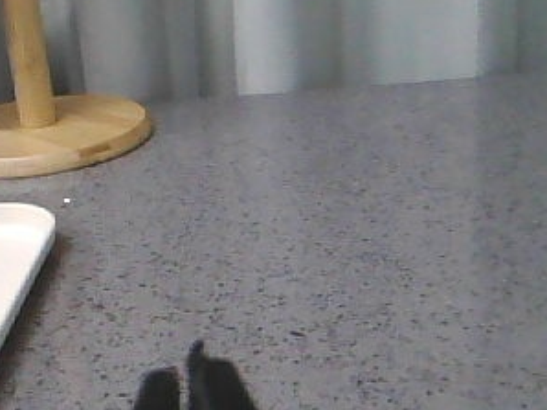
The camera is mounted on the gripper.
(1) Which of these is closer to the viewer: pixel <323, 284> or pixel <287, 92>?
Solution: Pixel <323, 284>
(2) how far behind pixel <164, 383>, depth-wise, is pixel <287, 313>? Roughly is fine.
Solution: 25 centimetres
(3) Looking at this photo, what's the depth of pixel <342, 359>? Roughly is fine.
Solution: 33 centimetres
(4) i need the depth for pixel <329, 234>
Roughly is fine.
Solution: 43 centimetres
